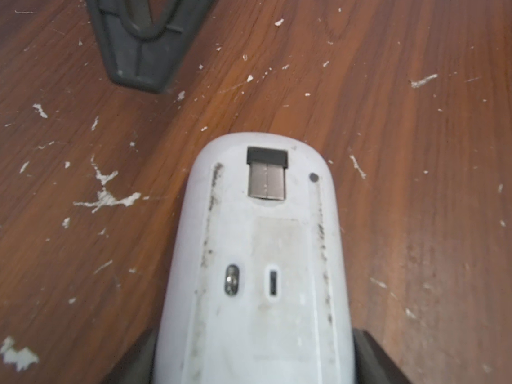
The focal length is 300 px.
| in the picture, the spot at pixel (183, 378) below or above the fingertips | Below. |
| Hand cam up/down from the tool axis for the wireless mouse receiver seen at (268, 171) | Up. |
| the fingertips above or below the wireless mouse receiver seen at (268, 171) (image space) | Below. |
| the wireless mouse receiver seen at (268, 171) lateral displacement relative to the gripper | Right 0.006 m. |
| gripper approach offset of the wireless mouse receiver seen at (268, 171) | 0.039 m. |
